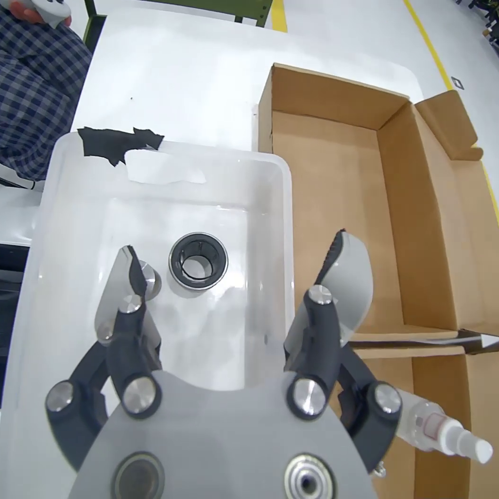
Splitting the photo down the middle, which half would be safe to throw away if the black tape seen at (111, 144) is needed, left or right?
Right.
If the black tape started tipping sideways toward the cylindrical bearing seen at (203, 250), which side of the black tape, right or left as the camera sees it, would need a brace?
Right.
